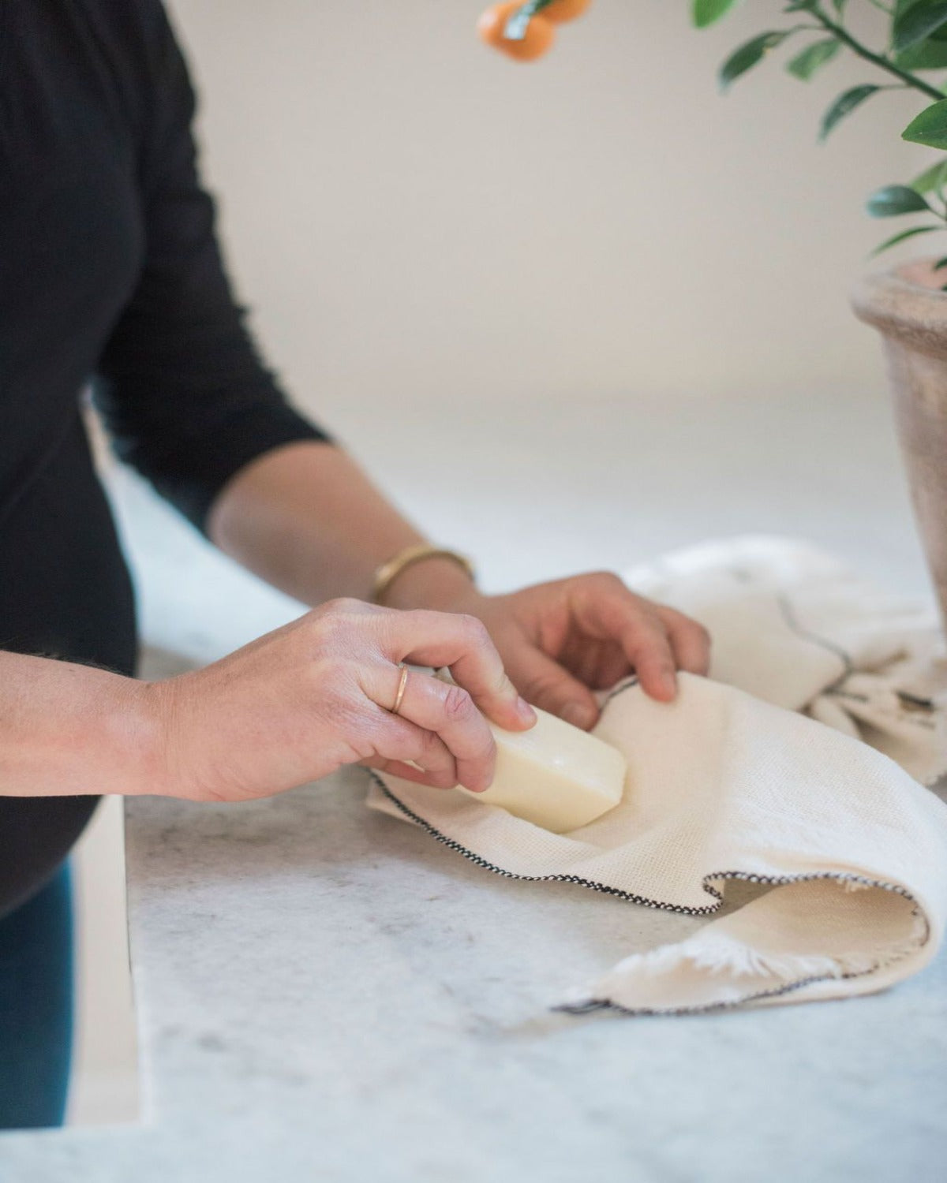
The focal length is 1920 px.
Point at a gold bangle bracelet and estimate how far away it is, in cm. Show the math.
Pixel: (409, 561)
Edge pixels: (372, 579), (466, 555)
Size in the image = √((466 − 372)² + (579 − 555)²) = 97 px
Actual size ≈ 6.0 cm
Distance = focal length × actual size / size in the image = 1920 × 6.0 / 97 = 118.8 cm
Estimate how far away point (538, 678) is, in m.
1.060
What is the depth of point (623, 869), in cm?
92.9
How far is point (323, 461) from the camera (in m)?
1.333
